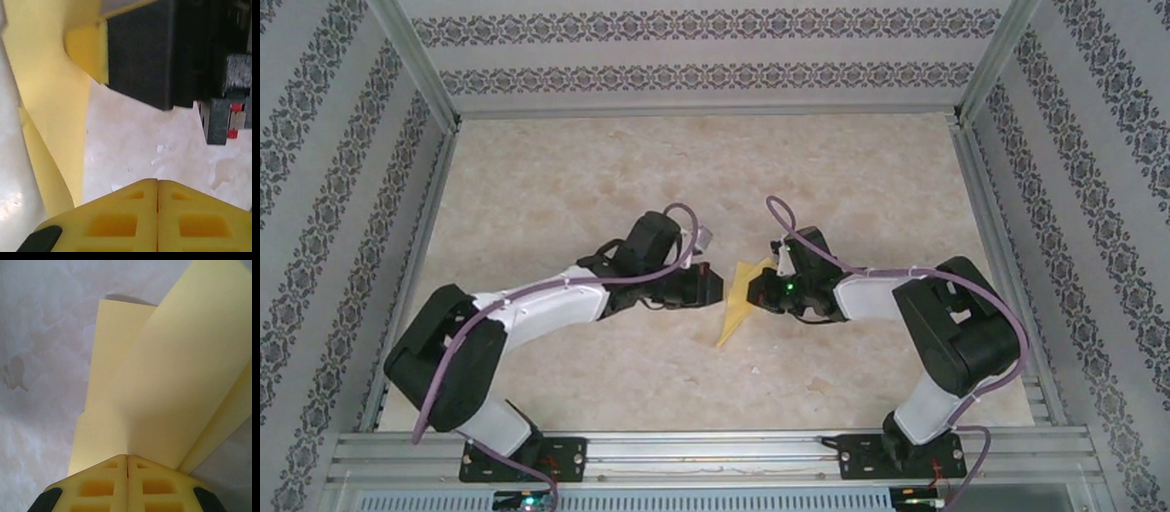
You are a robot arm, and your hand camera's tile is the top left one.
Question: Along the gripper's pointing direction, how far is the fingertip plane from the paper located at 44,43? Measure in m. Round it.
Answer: Roughly 0.09 m.

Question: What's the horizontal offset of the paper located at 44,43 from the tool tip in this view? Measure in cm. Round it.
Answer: 6 cm left to line up with the paper located at 44,43.

